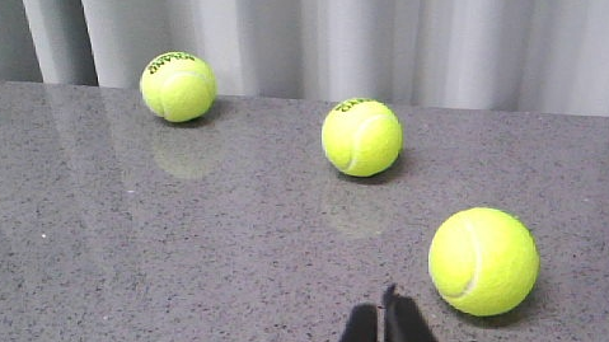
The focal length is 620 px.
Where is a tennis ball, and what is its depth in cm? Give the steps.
Pixel: (483, 253)
Edge pixels: (432, 244), (535, 279)
Size in pixels = sqrt((535 - 432)^2 + (279 - 244)^2) = 109 px
True size ≈ 6.5 cm
Depth = focal length * true size / size in pixels = 620 * 6.5 / 109 = 37.0 cm
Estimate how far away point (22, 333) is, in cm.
37.5
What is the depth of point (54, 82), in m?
0.696
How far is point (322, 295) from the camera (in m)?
0.410
